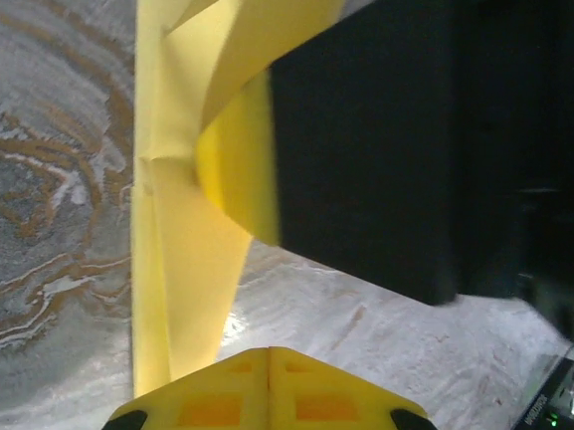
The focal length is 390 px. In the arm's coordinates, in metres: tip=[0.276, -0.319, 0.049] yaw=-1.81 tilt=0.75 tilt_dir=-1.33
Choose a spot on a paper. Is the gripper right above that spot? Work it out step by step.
Paper: pixel (176, 263)
Going straight down, the gripper lands at: (197, 328)
Error right in the image ≈ -0.006 m
Error up in the image ≈ 0.021 m
Image right, in the arm's axes = (cos(yaw), sin(yaw)) = (cos(-1.81), sin(-1.81)) = (-0.237, -0.972)
Image up, in the arm's axes = (-sin(yaw), cos(yaw)) = (0.972, -0.237)
Move = error right × image right + error up × image up = -0.006 × (-0.237, -0.972) + 0.021 × (0.972, -0.237) = (0.022, 0.001) m
Target = tip + move = (0.276, -0.319) + (0.022, 0.001) = (0.298, -0.318) m
Distance to move = √(0.022² + 0.001²) = 0.022 m
Lined up (within 0.02 m)? 0.022 ≥ 0.02, so no
